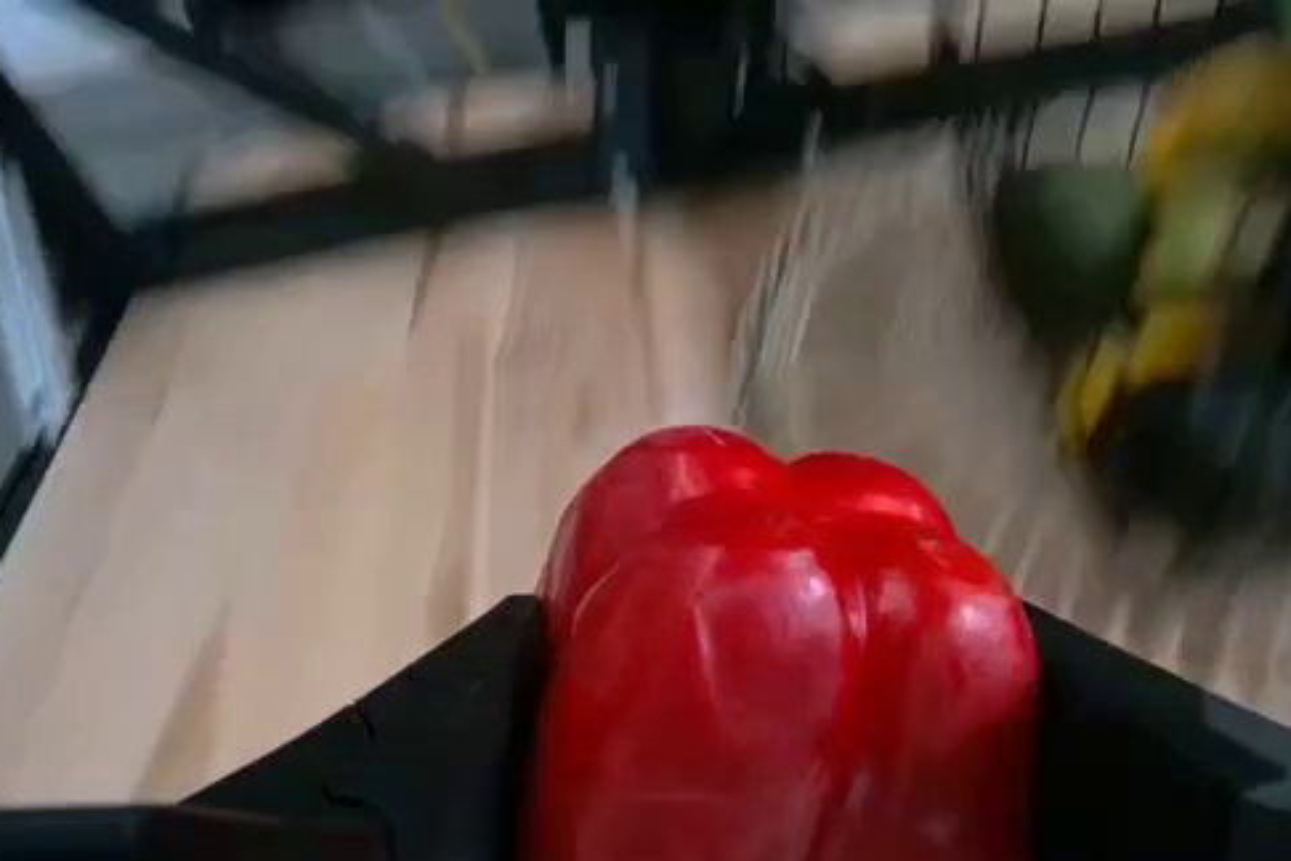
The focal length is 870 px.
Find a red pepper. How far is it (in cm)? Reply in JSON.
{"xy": [795, 692], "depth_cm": 7.4}
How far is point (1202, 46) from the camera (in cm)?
47.7
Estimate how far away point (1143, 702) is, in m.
0.073
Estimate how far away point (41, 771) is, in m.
0.317
